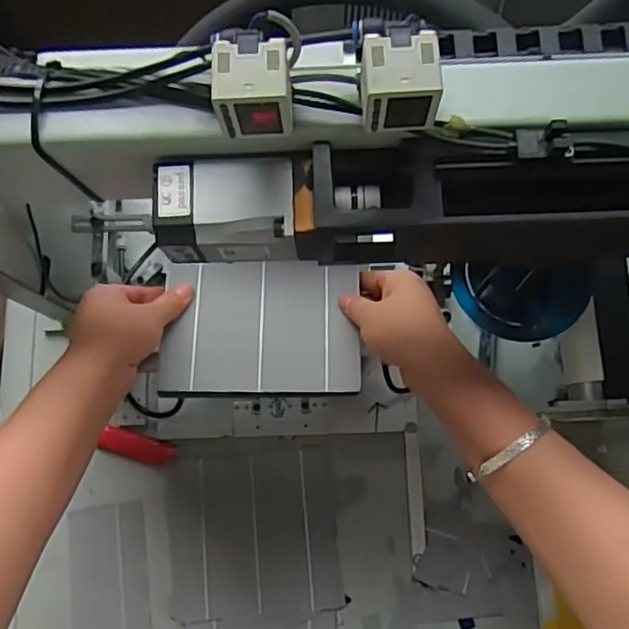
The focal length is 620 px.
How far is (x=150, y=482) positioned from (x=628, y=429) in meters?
0.458

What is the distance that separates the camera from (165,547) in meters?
0.629

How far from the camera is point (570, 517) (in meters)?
0.345

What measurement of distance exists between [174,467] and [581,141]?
50.2 centimetres

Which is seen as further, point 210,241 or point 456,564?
point 456,564

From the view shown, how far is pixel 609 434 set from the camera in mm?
530

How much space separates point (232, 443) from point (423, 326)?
0.996ft

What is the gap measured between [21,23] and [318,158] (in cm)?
129.9

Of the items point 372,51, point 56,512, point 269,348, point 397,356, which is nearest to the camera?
point 372,51

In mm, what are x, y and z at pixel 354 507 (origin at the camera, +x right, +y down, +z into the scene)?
(41, 197, 635)

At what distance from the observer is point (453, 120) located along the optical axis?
0.943 feet

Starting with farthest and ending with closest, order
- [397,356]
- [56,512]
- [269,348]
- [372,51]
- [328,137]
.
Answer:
[269,348] → [397,356] → [56,512] → [328,137] → [372,51]

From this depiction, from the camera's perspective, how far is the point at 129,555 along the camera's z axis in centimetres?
62.8

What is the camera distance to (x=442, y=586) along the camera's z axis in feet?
2.011

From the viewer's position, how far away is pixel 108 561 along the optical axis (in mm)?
627

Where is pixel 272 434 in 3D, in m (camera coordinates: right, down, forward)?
(-0.043, 0.124, 0.644)

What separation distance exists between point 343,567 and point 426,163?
0.463 m

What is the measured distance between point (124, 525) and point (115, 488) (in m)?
0.038

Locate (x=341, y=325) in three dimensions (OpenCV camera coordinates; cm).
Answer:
(2.1, 0.8, 49.5)

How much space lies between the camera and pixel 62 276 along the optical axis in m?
0.578

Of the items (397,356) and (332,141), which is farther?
(397,356)

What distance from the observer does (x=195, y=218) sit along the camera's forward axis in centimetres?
29.9

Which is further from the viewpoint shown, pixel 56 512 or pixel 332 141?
pixel 56 512
